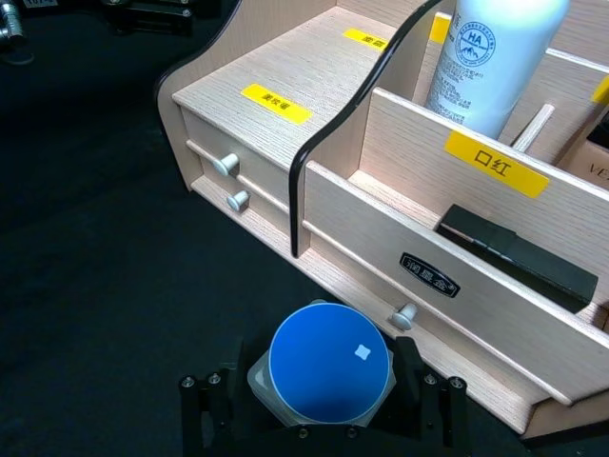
As far as I can tell, the blue-lidded jar seen at <330, 360> is 16 centimetres from the camera.
Seen from the camera, the spot at pixel <572, 144> lies further off than the spot at pixel <553, 366> by about 4 centimetres.
The actual distance between the spot at pixel <108, 149> and the blue-lidded jar seen at <330, 360> is close to 27 centimetres.
